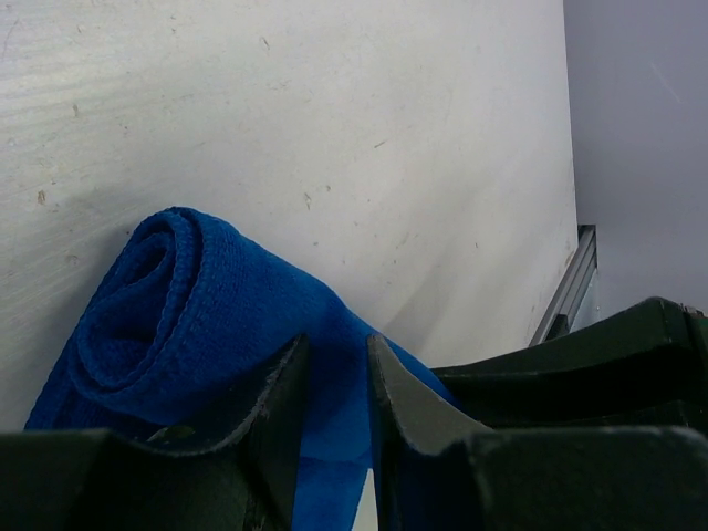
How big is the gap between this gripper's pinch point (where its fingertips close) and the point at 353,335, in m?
0.006

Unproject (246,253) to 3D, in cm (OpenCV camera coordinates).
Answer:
(-3.1, -0.4, 11.7)

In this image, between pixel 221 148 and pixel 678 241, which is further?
pixel 678 241

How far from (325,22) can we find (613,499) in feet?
0.695

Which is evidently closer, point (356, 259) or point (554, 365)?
point (554, 365)

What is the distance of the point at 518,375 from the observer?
18.0cm

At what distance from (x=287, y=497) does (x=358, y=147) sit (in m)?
0.166

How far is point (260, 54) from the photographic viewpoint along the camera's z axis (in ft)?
0.554

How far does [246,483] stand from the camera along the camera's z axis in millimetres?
64

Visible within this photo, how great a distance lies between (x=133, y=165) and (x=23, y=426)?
0.263 ft

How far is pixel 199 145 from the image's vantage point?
151mm

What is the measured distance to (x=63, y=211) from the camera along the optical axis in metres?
0.121

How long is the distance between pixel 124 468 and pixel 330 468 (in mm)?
148

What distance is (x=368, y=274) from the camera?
232 mm

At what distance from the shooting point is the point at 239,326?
11.4cm

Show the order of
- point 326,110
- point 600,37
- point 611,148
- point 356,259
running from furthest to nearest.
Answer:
1. point 611,148
2. point 600,37
3. point 356,259
4. point 326,110

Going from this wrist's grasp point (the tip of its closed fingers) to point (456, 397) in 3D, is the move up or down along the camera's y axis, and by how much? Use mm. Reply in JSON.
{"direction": "down", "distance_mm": 35}

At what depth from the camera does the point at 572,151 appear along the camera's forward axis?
0.604 metres

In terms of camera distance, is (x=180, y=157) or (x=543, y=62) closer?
(x=180, y=157)

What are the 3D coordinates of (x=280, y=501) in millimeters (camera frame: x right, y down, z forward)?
(-17, 50, 92)

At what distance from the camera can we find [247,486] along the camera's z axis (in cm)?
6.5

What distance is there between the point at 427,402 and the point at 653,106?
0.603 meters

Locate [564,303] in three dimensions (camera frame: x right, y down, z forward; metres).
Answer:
(0.259, 0.044, 0.547)

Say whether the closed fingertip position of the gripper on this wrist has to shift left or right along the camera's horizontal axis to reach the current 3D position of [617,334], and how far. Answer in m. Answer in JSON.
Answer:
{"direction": "right", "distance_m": 0.105}

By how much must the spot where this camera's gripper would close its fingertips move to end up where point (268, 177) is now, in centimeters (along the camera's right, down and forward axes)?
(-3.0, -6.2, 2.8)

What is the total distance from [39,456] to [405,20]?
26.8 cm

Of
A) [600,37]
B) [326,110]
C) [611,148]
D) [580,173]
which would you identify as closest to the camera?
[326,110]
